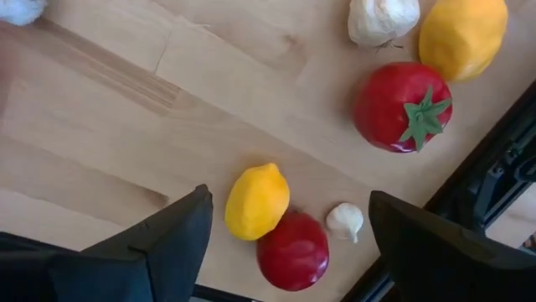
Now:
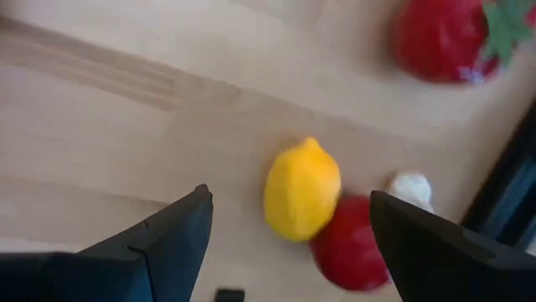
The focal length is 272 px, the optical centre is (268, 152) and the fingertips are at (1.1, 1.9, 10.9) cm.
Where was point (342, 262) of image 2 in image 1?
[278, 265]
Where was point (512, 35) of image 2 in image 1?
[426, 127]
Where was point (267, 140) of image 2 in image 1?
[240, 157]
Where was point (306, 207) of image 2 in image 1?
[256, 217]
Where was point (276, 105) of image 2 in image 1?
[252, 131]
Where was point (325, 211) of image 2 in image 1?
[271, 223]
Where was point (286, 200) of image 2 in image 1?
[242, 208]
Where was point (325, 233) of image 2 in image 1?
[268, 240]
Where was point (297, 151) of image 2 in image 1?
[260, 171]
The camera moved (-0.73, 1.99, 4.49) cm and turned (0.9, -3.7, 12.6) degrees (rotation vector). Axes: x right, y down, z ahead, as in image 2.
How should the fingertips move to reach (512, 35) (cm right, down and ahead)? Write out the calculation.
Same point in image 1: (426, 127)
Lens distortion: small
Without the rotation = (426, 127) rotated by (-0.9, 3.7, -12.6) degrees = (441, 93)
Parallax in x = 441 - 512 = -71 px
Pixels from centre = 441 - 268 = 173 px
Depth = (focal length * move right - pixels from centre * move ahead) / parallax = (272 * (-0.73) - 173 * 4.49) / (-71) = (-198.56 - 776.77) / (-71) = -975.33 / (-71) = 13.7 cm
Right of the camera ~ 12.4 cm
Down from the camera ~ -6.0 cm
Offset = (right, down, depth) - fingertips = (12.4, -6.0, 13.7) - (1.1, 1.9, 10.9) = (11.3, -7.9, 2.8) cm
Between the fingers? no
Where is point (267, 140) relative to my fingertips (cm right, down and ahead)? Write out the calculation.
Same point in image 1: (240, 157)
Lens distortion: small
Without the rotation = (240, 157) rotated by (-0.9, 3.7, -12.6) degrees = (260, 165)
Parallax in y = 165 - 140 = 25 px
Pixels from centre = 165 - 152 = 13 px
Depth = (focal length * move down - pixels from centre * move ahead) / parallax = (272 * 1.99 - 13 * 4.49) / 25 = (541.28 - 58.37) / 25 = 482.91 / 25 = 19.3 cm
Right of the camera = (x - centre x) * depth / focal length = (267 - 268) * 19.3 / 272 = -0.1 cm
Down from the camera = (y - centre y) * depth / focal length = (140 - 152) * 19.3 / 272 = -0.9 cm
Offset = (right, down, depth) - fingertips = (-0.1, -0.9, 19.3) - (1.1, 1.9, 10.9) = (-1.2, -2.8, 8.4) cm
Between the fingers? no
